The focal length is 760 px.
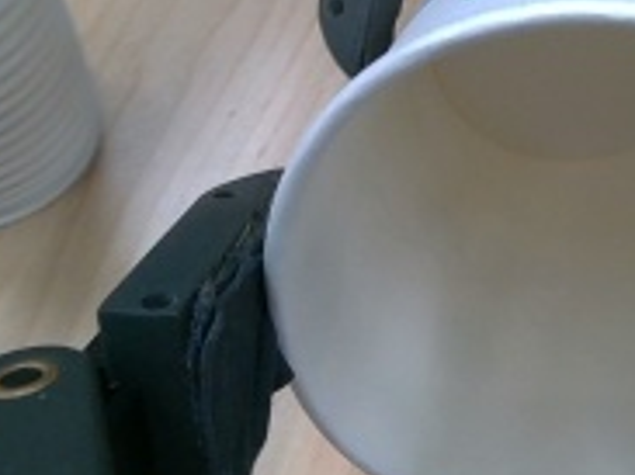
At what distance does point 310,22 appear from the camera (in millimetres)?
274

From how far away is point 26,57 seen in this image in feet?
0.64

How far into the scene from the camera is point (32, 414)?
0.222ft

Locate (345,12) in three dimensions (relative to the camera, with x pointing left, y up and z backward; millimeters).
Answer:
(-5, 39, -129)

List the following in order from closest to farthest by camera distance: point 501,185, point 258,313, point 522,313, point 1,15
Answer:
point 258,313 < point 522,313 < point 501,185 < point 1,15

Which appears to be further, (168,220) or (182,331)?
(168,220)

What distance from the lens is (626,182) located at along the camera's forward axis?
0.466 ft

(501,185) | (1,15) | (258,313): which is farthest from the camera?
(1,15)

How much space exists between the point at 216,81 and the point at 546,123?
0.456ft

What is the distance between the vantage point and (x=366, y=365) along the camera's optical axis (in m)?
0.10

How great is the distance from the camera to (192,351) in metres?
0.07

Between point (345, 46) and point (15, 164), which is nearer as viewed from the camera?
point (345, 46)

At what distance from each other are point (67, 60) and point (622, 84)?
0.483 feet

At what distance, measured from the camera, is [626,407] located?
0.317 ft

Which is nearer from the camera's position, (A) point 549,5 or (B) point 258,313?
(A) point 549,5

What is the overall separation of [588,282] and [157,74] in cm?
17.9

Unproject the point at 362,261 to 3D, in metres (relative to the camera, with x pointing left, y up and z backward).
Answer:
(-0.006, -0.003, -0.101)

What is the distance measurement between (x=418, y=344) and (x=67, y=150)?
157 mm

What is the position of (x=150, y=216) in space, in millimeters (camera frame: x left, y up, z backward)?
(48, 6, -236)

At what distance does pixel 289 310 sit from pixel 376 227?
0.086 feet

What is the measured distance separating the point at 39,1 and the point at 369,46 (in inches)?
3.85

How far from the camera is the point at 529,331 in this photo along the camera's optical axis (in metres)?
0.12

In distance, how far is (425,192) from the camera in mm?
131
